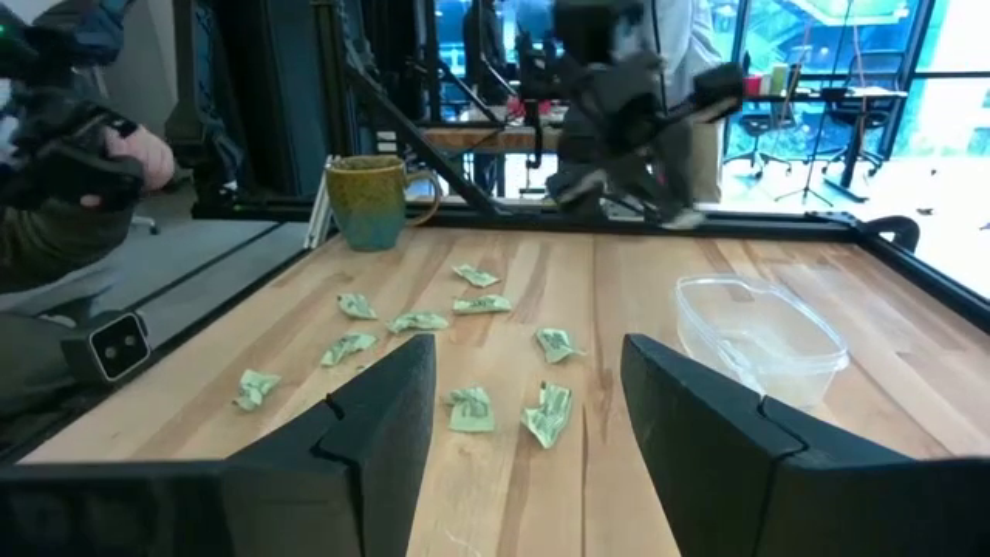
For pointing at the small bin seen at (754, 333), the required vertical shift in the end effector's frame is down.
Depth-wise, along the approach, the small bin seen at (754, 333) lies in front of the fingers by 30.6 cm.
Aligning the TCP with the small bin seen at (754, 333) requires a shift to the right.
